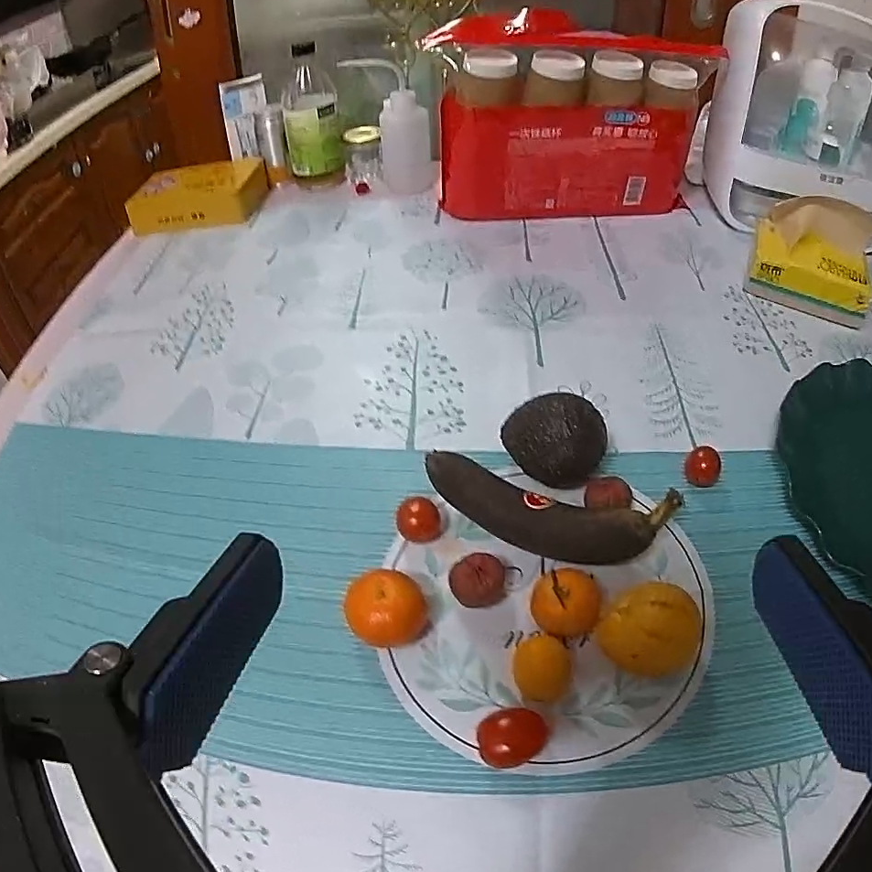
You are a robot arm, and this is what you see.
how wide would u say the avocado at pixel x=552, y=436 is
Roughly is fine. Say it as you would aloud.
Sixty-one millimetres.
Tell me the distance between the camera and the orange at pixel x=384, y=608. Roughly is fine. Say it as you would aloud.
Two hundred seventy-two millimetres.
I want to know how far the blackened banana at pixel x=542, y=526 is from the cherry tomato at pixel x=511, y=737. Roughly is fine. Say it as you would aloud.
One hundred twenty-three millimetres.
